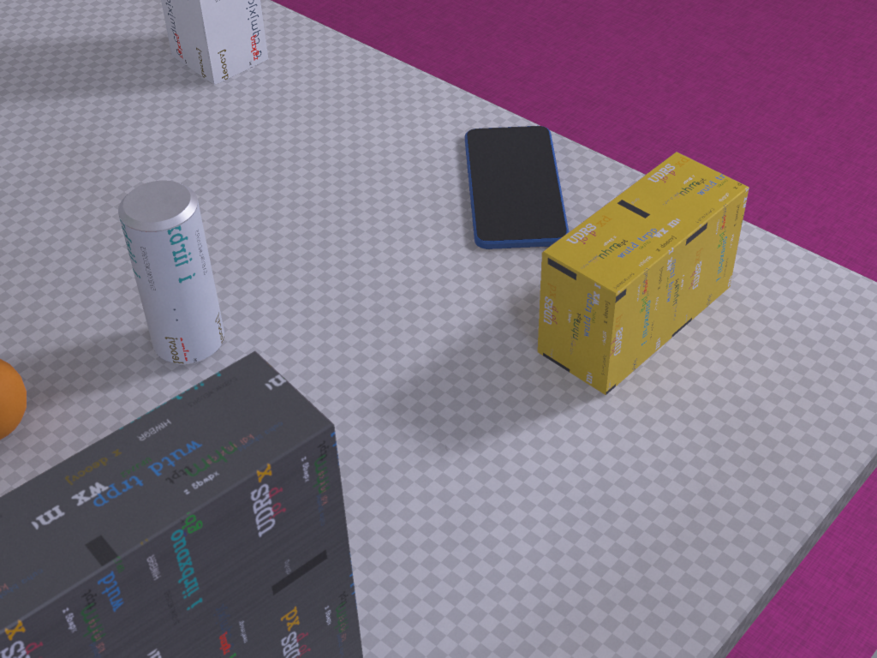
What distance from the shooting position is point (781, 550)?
78.2 centimetres

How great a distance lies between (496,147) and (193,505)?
67.0 cm

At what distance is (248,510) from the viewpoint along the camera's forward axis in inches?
19.03

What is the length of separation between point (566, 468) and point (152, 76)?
0.604 metres

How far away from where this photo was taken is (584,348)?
0.867 meters

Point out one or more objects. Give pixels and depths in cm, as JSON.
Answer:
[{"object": "phone", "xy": [514, 188], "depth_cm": 103.8}]

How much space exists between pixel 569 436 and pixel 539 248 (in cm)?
19.7

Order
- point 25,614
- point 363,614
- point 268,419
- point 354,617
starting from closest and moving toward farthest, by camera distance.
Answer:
point 25,614
point 268,419
point 354,617
point 363,614

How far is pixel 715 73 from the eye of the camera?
2.866 meters

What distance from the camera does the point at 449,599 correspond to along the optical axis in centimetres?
76.2

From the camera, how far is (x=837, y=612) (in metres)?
1.837

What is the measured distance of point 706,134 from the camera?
2697 millimetres

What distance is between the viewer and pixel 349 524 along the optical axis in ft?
2.638

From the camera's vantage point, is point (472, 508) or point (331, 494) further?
point (472, 508)

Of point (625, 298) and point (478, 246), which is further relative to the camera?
point (478, 246)

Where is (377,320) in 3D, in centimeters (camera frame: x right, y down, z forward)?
(-4.6, -0.6, 93.9)

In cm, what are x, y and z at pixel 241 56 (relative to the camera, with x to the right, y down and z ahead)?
(-18.7, -25.7, 117.7)

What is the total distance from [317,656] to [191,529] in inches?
5.66
